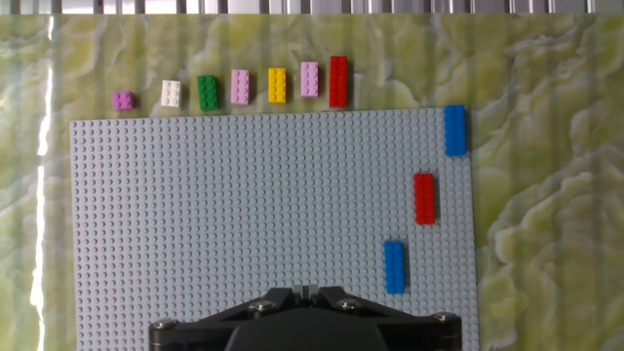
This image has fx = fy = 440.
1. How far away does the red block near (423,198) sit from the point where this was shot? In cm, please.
41.0 centimeters
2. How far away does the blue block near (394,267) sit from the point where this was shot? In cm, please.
40.8 centimeters
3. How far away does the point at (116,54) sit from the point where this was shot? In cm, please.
42.0 centimeters
